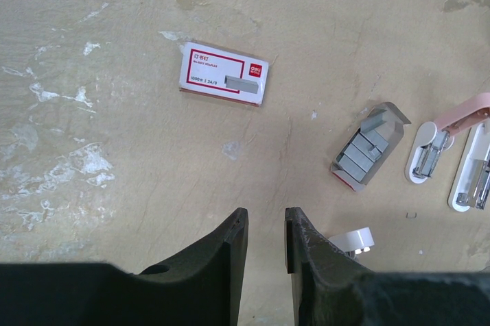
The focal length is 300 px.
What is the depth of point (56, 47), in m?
0.218
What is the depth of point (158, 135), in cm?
24.8
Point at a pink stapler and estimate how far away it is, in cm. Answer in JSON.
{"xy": [438, 131], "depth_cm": 29.6}
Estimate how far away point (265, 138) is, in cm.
27.4
